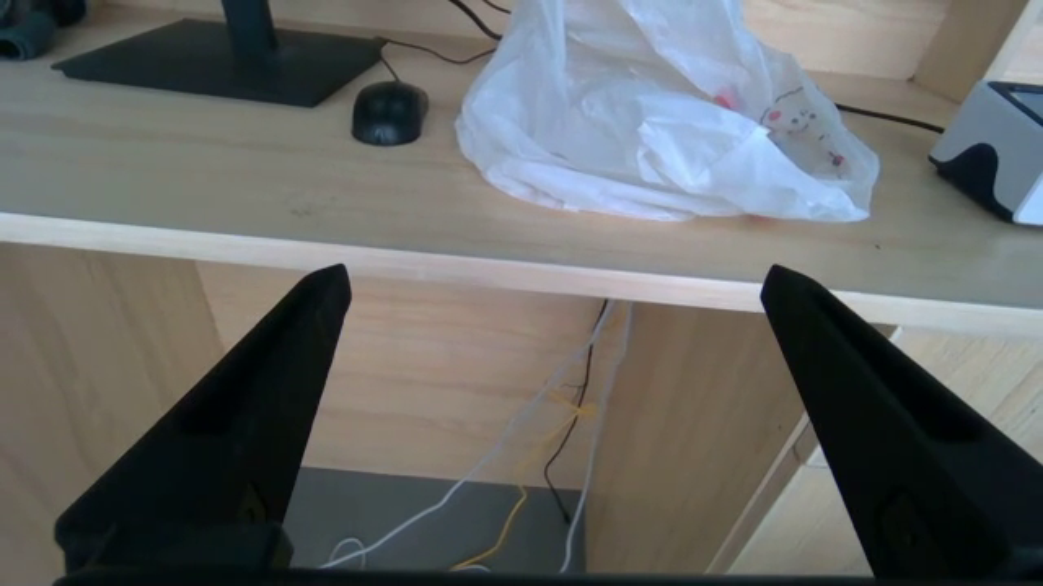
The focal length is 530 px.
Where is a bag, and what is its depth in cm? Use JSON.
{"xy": [654, 113], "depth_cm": 24.4}
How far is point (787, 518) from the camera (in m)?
0.382
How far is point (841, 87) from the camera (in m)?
0.559
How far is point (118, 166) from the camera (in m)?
0.323
